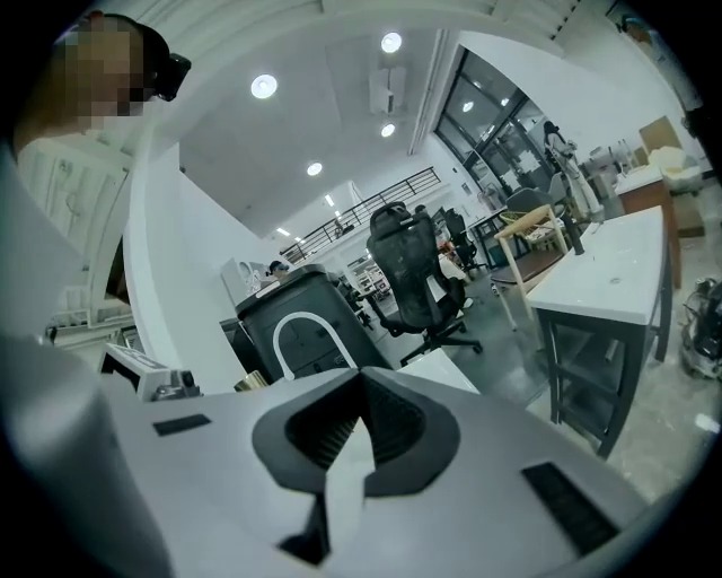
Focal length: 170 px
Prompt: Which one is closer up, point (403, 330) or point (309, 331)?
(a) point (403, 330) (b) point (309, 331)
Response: (b)

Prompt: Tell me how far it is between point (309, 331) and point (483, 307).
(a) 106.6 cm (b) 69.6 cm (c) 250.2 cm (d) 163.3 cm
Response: (d)

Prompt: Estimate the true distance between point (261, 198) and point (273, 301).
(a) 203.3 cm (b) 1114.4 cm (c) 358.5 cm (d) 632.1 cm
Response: (d)

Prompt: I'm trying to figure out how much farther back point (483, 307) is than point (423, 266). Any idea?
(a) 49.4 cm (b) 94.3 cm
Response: (a)

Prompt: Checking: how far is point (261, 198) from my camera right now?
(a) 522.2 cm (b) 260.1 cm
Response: (a)

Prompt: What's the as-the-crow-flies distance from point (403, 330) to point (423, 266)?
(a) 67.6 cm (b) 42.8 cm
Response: (b)

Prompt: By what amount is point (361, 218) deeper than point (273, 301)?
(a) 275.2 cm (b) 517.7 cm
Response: (b)

